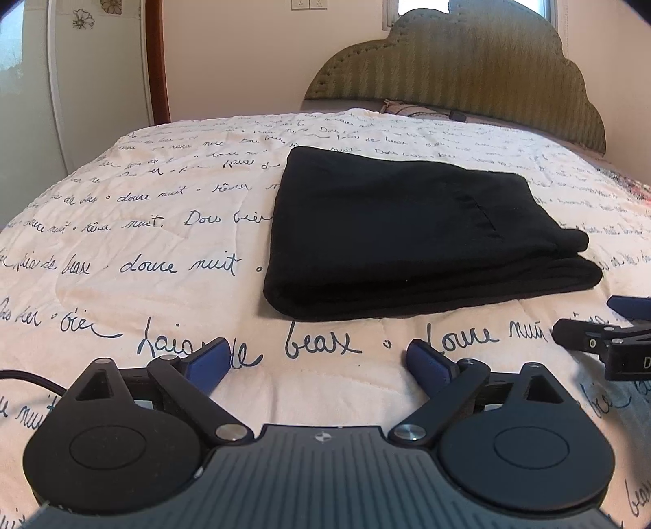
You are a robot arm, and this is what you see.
the surface at (500, 96) compared to the surface at (188, 37), nearer:
The surface at (188, 37)
Distance (the surface at (176, 145), the surface at (564, 245)):
55.8 centimetres
dist the surface at (275, 54) to the surface at (188, 37):
47.6 centimetres
